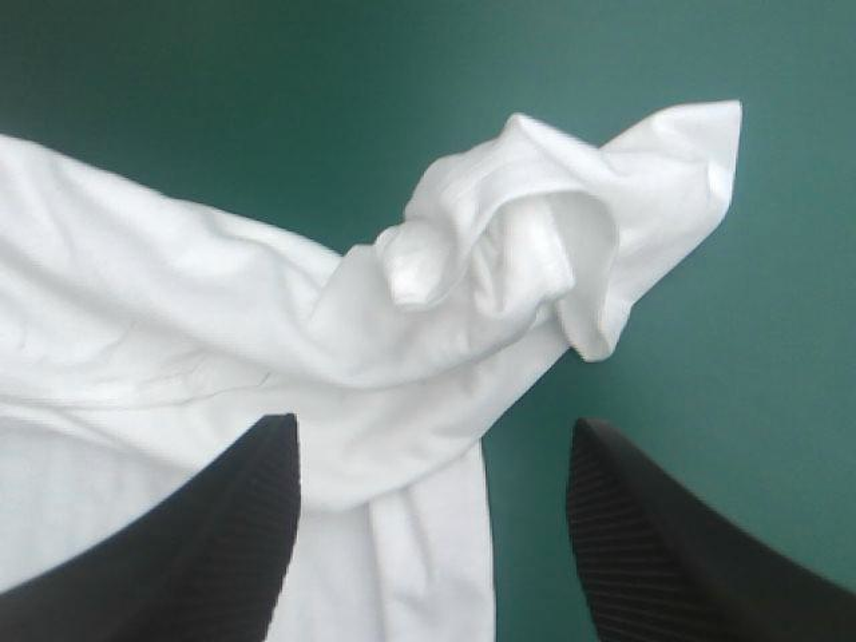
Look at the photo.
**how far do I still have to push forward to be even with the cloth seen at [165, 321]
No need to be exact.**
0.16 meters

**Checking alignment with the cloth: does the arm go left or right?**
left

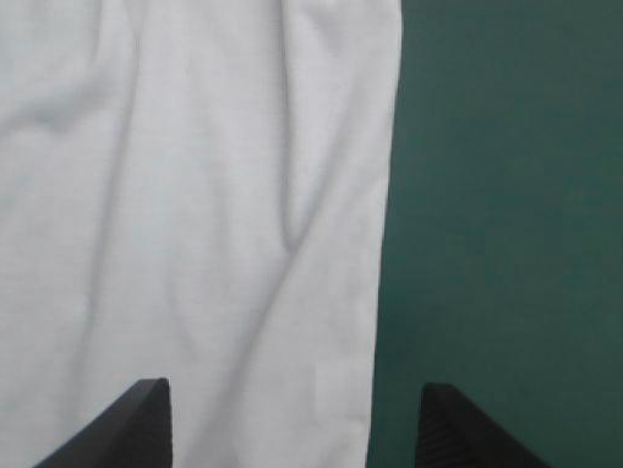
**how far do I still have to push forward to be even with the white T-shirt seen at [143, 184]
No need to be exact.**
0.14 meters

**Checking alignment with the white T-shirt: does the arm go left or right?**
left

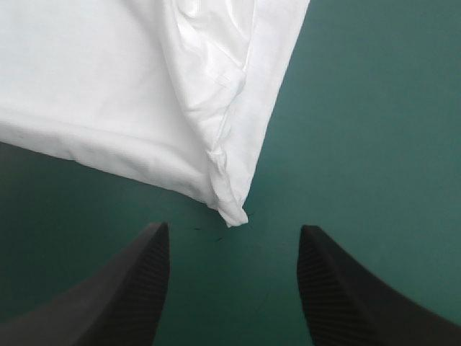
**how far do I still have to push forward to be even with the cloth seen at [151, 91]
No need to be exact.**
0.18 meters

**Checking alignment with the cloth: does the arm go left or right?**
left

